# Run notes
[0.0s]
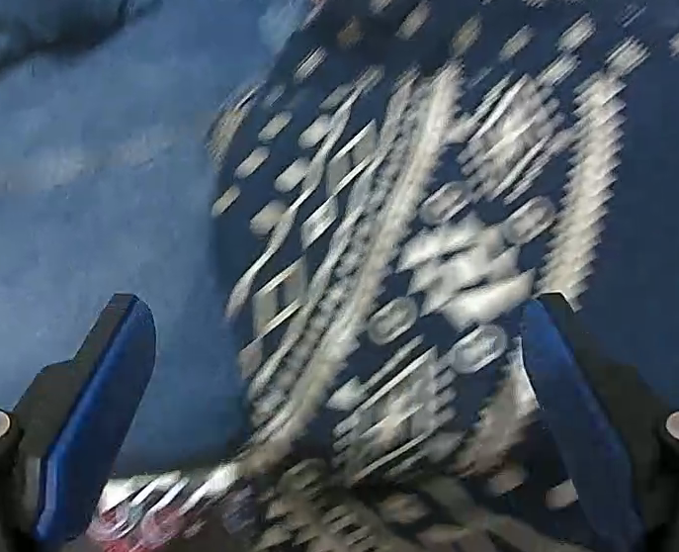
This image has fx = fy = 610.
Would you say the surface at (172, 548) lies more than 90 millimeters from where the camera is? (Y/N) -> Y
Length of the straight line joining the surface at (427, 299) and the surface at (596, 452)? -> ~123 millimeters
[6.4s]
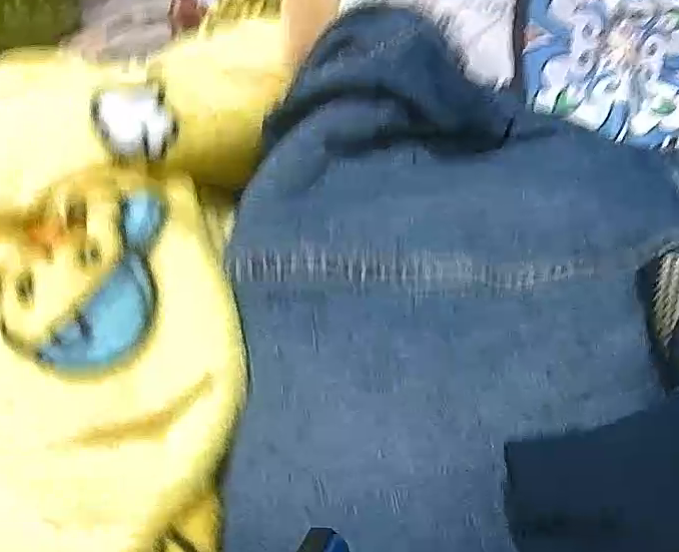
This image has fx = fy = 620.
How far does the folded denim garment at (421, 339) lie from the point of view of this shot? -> ~216 millimeters
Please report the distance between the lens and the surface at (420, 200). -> ~264 millimeters
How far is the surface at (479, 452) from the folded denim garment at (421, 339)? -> ~48 millimeters
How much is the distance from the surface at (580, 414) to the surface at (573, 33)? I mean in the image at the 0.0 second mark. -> ~190 millimeters
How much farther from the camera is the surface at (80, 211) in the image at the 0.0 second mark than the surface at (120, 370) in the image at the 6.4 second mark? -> 67 millimeters
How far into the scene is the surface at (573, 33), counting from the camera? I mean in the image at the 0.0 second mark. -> ~220 millimeters
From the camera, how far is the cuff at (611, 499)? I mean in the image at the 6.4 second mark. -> ~142 millimeters
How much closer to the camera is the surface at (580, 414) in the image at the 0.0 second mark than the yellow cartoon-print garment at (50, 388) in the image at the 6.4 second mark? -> 103 millimeters
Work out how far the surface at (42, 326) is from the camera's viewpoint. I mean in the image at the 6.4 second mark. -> ~192 millimeters
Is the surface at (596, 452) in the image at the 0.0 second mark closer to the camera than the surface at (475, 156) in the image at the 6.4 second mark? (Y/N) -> Y
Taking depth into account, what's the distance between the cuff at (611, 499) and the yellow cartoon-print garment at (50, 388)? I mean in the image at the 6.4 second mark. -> ~176 millimeters
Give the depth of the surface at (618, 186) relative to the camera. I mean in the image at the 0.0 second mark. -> ~200 millimeters
